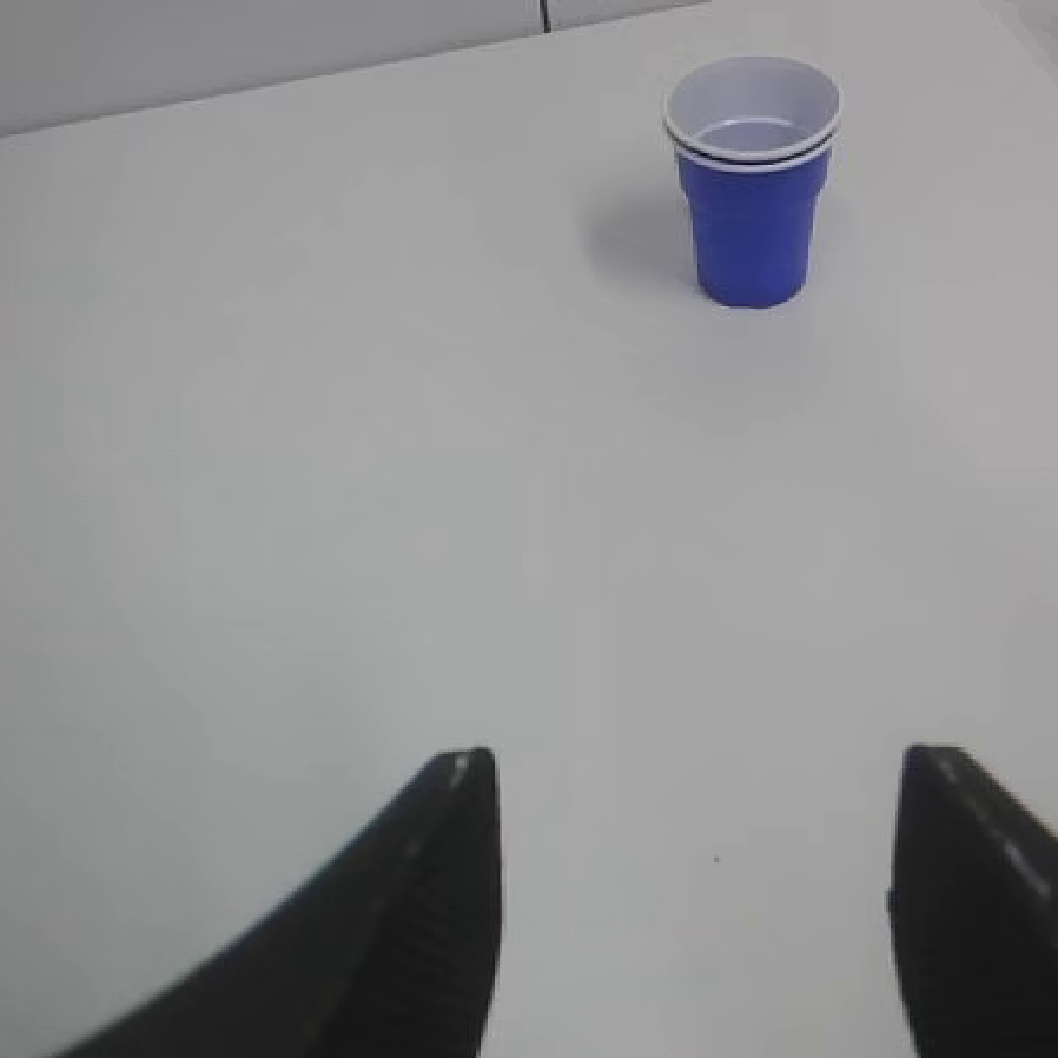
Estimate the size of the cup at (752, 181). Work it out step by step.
Real span: about 10.4 cm
Endpoints: (752, 57), (752, 307)
Apparent span = 307 - 57 = 250 px
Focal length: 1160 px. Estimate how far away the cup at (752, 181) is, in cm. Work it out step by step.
Distance = focal length * real span / apparent span = 1160 * 10.4 / 250 = 48.3 cm
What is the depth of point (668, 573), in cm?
43.0
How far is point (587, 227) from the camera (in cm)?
56.2
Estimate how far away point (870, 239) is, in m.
0.55
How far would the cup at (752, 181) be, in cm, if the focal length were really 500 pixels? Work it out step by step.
Distance = focal length * real span / apparent span = 500 * 10.4 / 250 = 20.8 cm
